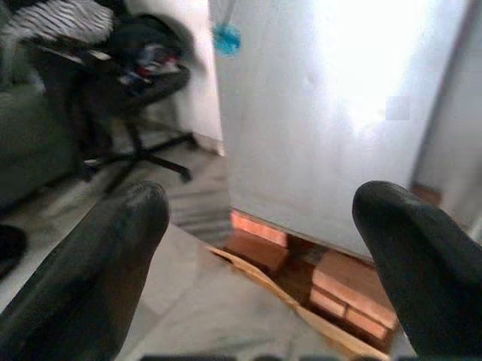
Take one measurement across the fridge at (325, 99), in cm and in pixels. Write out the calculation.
Real size ~ 45.0 cm
Edge pixels: (215, 63), (425, 133)
Size in the image = sqrt((425 - 215)**2 + (133 - 63)**2) = 221 px
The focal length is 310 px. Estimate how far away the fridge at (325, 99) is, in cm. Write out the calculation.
Depth = focal length * real size / size in the image = 310 * 45.0 / 221 = 63.1 cm
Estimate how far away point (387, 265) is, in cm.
8.5
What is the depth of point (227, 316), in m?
0.856
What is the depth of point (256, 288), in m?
0.918
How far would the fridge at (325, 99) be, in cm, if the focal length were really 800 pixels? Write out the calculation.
Depth = focal length * real size / size in the image = 800 * 45.0 / 221 = 162.9 cm
